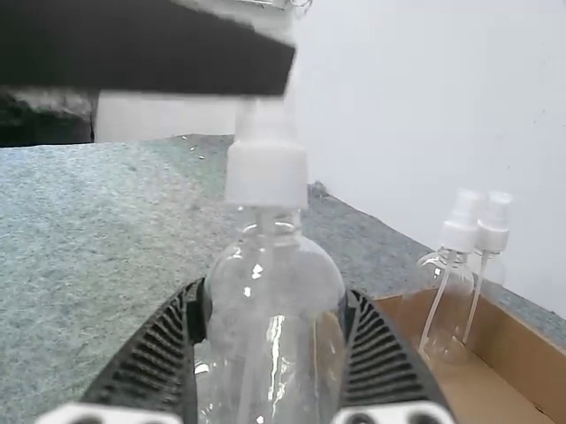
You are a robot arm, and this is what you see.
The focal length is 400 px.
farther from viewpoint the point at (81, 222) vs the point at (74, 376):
the point at (81, 222)
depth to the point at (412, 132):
21.5 inches
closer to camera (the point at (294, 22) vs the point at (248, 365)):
the point at (248, 365)
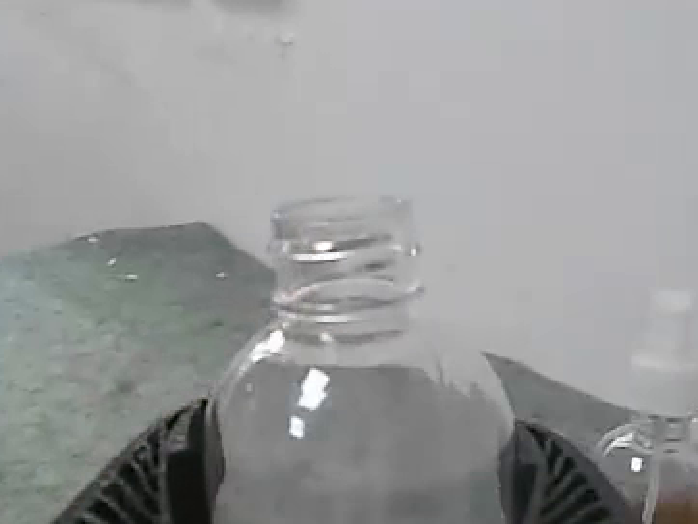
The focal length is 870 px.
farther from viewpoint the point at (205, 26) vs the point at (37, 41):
the point at (37, 41)
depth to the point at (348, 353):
4.5 inches
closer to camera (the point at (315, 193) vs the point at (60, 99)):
the point at (315, 193)
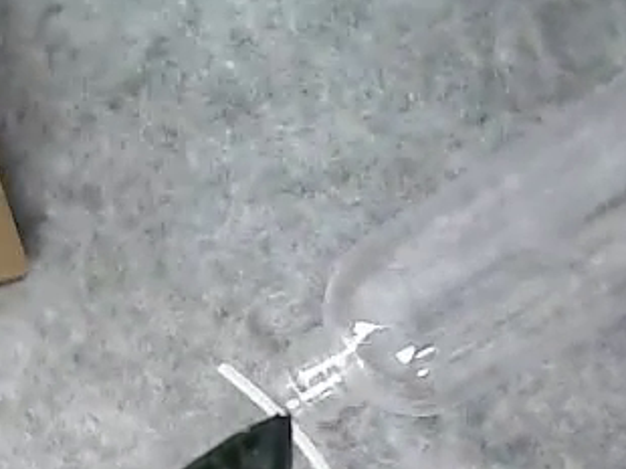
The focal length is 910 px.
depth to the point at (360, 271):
8.8 inches
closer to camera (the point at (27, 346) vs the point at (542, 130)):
the point at (542, 130)
